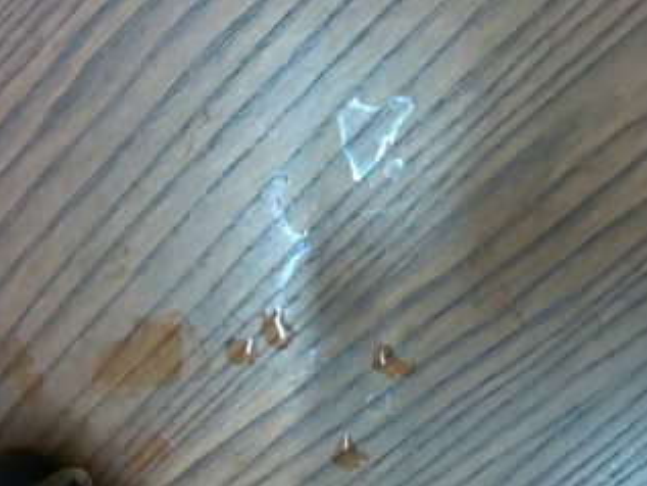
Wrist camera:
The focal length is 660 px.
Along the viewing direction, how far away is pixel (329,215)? 0.207 m
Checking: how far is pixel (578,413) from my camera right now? 0.200 m
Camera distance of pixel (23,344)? 0.232 m
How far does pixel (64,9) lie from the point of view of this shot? 0.215 m
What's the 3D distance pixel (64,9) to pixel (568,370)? 0.191 m
